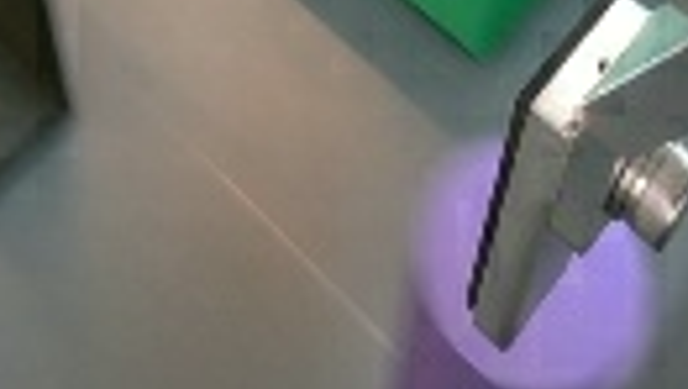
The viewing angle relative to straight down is 38°.
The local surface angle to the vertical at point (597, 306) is 89°.
